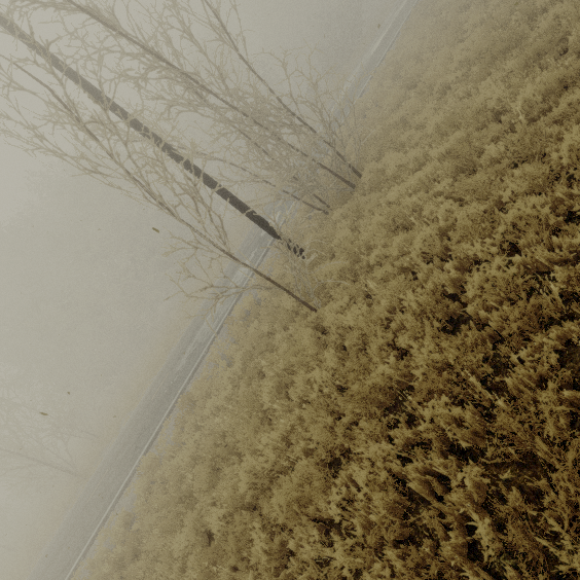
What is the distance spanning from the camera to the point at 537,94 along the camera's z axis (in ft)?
19.7

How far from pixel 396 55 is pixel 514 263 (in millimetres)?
16989

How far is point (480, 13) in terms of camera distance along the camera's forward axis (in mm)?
11000

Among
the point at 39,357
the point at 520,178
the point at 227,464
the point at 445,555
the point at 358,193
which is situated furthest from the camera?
the point at 39,357

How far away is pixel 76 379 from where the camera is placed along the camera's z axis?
99.6 ft

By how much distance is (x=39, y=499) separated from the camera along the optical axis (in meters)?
30.4

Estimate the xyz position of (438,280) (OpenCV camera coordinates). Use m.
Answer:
(2.36, -0.16, 5.40)

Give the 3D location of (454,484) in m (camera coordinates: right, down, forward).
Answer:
(1.68, 2.00, 3.52)

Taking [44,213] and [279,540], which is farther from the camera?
[44,213]

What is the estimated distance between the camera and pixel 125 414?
21.4m

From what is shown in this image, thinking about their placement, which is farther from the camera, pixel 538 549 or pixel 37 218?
pixel 37 218

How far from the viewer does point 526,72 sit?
645 centimetres

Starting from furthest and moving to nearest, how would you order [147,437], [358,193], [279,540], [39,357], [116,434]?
[39,357], [116,434], [147,437], [358,193], [279,540]

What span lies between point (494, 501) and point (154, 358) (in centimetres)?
2543

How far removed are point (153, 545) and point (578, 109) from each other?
11.8m

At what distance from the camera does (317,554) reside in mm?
4340

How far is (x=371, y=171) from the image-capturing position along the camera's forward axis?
10144mm

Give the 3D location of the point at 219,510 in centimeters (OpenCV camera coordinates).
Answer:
(-131, 404, 605)

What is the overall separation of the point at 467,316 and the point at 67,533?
1893cm

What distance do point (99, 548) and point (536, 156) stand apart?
15942mm

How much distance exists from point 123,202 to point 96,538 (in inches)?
1066
